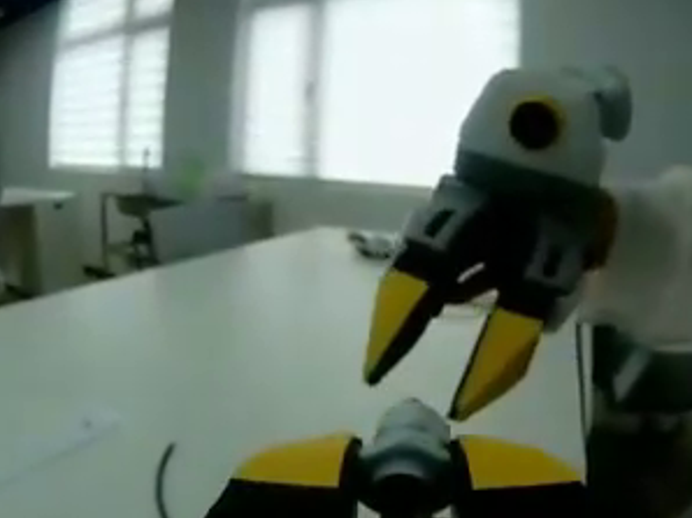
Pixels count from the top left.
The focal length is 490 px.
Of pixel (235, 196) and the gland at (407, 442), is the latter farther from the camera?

No.

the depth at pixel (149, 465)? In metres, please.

0.523 meters.

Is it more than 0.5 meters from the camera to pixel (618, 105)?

No.

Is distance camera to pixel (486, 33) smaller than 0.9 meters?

No.

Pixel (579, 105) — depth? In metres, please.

0.205 meters.

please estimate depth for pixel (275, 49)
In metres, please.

2.786 meters.

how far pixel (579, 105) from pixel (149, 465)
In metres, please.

0.570 meters.

